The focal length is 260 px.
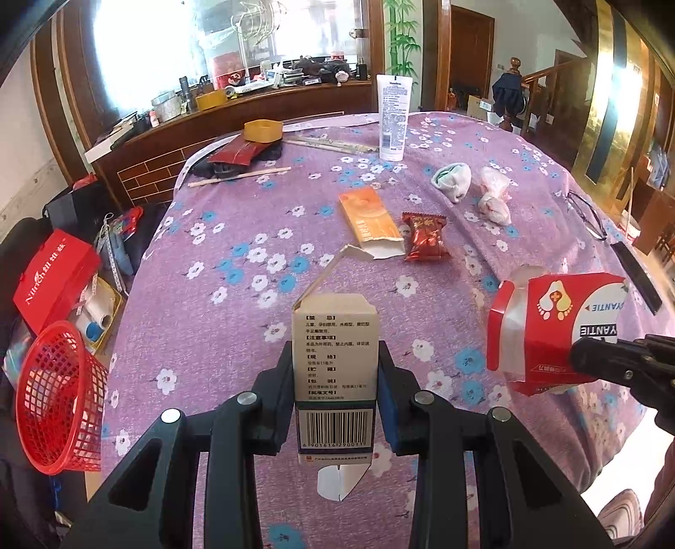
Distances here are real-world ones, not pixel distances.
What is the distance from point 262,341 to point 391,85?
42.0cm

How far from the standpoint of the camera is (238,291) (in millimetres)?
256

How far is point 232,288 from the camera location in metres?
0.26

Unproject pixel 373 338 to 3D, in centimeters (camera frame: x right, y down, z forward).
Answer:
(1.5, 2.3, 10.1)

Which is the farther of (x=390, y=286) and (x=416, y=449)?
(x=390, y=286)

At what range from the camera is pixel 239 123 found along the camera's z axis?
2.361 ft

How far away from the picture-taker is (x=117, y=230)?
74.5 centimetres

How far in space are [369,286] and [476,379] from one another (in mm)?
134

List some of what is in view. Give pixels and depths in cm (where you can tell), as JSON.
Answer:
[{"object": "white medicine box", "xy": [336, 368], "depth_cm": 9.9}, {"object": "red snack wrapper", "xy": [426, 237], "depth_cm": 25.2}, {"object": "orange box", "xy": [371, 220], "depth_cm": 27.9}, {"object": "white tube", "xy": [393, 116], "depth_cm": 37.0}, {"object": "purple flowered tablecloth", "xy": [236, 270], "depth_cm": 27.5}, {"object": "red bag", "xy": [55, 279]}]

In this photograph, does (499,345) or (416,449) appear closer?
(416,449)

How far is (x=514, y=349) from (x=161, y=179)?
1164 millimetres

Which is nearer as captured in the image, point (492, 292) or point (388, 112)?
point (492, 292)

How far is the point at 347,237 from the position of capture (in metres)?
0.30

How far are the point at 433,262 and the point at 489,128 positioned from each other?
0.66 meters

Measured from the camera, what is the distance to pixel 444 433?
6.1cm

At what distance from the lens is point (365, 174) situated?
1.301 feet

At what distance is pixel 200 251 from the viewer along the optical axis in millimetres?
302

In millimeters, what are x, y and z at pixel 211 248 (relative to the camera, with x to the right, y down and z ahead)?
(-159, -43, 305)
